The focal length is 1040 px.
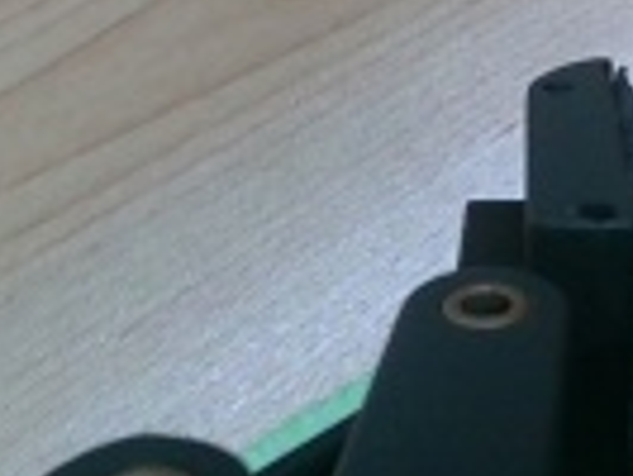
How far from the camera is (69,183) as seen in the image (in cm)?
13.4

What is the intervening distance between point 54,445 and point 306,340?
0.095 feet

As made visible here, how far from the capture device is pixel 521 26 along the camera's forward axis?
0.134 m

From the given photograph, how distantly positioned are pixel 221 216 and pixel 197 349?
16 mm

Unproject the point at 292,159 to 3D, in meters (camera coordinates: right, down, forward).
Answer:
(-0.002, -0.010, 0.132)

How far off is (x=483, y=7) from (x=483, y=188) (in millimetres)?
26

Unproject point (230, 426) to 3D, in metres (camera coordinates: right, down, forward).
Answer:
(-0.009, 0.021, 0.123)

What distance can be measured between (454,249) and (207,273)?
0.096 feet

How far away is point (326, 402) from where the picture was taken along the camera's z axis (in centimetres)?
12.2

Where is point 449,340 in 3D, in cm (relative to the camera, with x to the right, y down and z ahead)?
(1.0, 0.7, 7.4)

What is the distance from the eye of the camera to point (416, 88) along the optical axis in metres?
0.133

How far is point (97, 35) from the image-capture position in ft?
0.459

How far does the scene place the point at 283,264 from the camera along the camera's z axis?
0.421 feet

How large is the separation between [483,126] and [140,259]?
0.144 ft

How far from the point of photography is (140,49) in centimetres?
13.9

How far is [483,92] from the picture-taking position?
0.132 metres

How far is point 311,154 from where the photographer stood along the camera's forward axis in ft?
0.432
